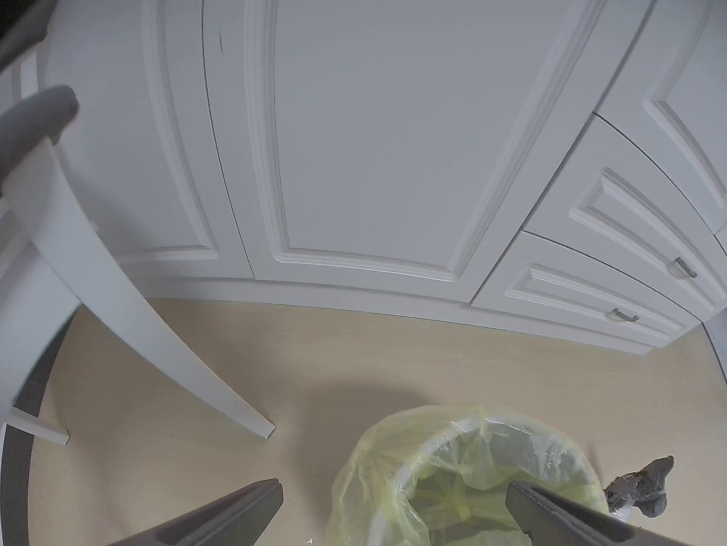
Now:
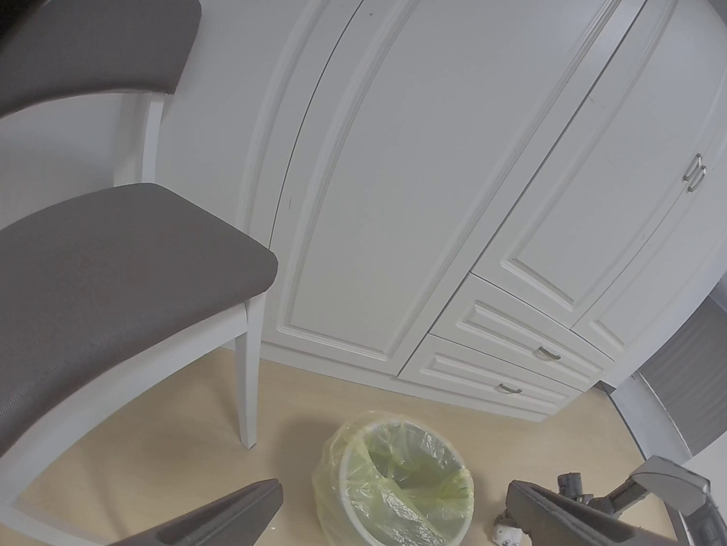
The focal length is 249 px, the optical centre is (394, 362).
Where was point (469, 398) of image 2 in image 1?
[568, 328]
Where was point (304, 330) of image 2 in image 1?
[314, 252]
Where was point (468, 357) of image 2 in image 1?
[579, 269]
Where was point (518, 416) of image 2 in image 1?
[622, 349]
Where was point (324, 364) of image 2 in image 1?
[359, 296]
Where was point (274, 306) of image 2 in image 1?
[258, 226]
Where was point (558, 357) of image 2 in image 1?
[694, 275]
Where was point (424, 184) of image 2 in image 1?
out of view
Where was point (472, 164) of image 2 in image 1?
out of view
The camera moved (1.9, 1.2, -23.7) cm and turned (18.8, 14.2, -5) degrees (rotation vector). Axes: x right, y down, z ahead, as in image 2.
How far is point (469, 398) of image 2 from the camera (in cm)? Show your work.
Match in image 1: (568, 328)
Lens distortion: too large to triangulate
Depth by eye: about 85.6 cm
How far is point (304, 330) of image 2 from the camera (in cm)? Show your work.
Match in image 1: (314, 252)
Lens distortion: too large to triangulate
Depth by eye: about 59.3 cm
